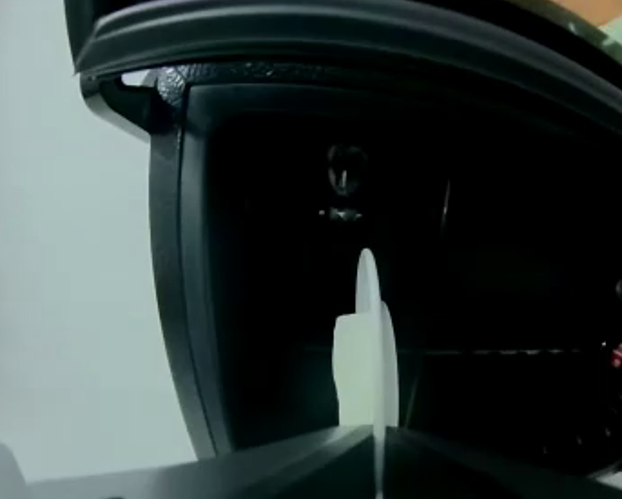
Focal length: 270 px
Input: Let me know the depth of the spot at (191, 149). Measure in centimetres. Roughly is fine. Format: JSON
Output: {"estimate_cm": 14}
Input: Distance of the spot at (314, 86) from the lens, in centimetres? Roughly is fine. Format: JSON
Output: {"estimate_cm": 13}
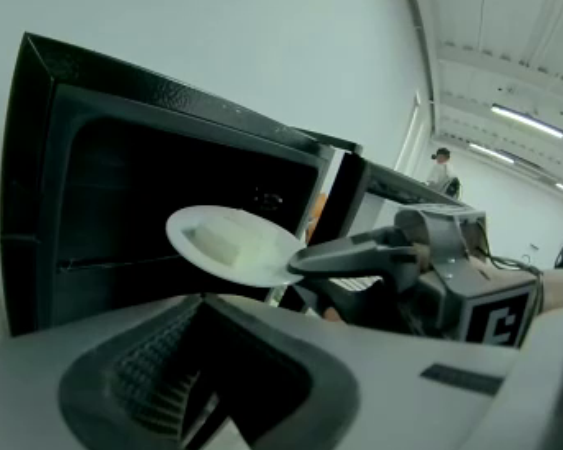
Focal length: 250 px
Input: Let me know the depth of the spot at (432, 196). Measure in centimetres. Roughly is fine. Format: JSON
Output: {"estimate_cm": 43}
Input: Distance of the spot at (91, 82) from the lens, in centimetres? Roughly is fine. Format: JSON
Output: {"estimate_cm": 8}
